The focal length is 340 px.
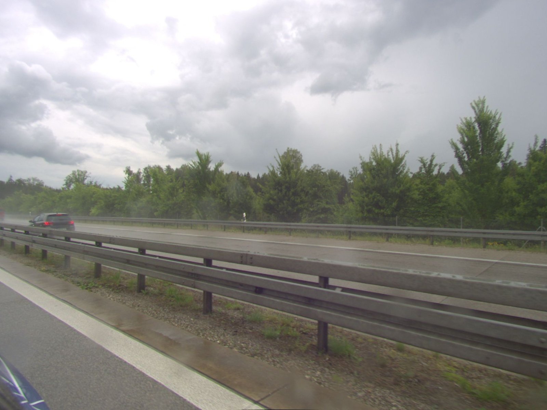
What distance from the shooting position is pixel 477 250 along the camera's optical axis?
13.0 m

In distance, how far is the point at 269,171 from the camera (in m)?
24.6

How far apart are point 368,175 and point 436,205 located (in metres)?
4.51

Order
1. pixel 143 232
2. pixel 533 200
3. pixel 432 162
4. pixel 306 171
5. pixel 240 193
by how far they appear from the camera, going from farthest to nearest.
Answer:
pixel 240 193
pixel 143 232
pixel 306 171
pixel 432 162
pixel 533 200

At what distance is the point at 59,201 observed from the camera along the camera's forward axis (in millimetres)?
58356

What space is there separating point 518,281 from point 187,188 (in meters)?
32.4

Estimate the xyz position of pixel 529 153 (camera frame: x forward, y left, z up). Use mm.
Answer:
(15047, -11429, 2239)

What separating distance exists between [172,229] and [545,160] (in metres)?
24.2

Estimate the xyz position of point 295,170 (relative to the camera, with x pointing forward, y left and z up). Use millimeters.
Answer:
(24719, -1622, 2453)

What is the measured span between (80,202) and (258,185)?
3855 cm

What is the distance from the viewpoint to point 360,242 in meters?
16.2

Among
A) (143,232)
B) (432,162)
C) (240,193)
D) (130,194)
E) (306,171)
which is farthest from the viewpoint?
(130,194)

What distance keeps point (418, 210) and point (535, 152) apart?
565 centimetres

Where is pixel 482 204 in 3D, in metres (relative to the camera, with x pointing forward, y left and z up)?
(16.25, -10.07, 0.02)

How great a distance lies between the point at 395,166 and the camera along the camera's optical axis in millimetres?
18824

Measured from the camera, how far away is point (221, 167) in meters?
31.0

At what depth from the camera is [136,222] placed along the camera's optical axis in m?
32.5

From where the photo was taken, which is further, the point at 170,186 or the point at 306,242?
the point at 170,186

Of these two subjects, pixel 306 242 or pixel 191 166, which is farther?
pixel 191 166

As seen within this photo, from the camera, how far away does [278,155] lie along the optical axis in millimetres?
25101

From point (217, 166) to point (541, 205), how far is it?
77.2 feet

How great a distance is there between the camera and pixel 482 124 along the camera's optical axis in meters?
16.2
